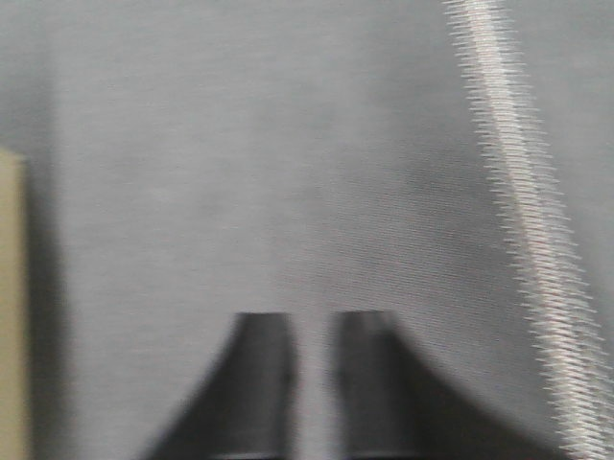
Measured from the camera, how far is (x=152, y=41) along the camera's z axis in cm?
32.0

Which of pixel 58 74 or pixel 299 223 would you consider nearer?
pixel 299 223

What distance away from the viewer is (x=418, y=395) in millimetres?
74

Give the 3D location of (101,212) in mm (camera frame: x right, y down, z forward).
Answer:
(-128, -1, 299)

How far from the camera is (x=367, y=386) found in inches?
2.98

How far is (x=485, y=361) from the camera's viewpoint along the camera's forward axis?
0.681 feet

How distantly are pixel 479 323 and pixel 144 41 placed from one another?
0.887ft

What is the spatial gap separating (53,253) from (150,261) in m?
0.063

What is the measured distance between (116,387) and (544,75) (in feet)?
0.928

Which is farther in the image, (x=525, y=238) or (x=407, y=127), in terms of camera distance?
(x=407, y=127)

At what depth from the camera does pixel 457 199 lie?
23.3cm

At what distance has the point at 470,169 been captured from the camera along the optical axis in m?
0.234

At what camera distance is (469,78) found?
0.241 metres

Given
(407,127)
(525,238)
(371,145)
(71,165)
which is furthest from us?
(71,165)

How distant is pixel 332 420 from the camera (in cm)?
20.0

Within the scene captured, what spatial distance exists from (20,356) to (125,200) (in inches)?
4.34

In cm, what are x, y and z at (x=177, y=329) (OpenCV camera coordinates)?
(-7.5, 6.7, 27.7)

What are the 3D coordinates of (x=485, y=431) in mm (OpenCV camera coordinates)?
(24, 29, 64)

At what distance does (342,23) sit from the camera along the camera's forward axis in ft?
1.002

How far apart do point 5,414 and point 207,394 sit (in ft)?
0.713

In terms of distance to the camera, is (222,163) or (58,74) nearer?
(222,163)

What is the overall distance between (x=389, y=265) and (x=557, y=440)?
0.323 feet

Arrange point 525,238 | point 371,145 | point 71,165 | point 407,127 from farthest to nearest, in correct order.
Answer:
point 71,165 > point 371,145 > point 407,127 > point 525,238
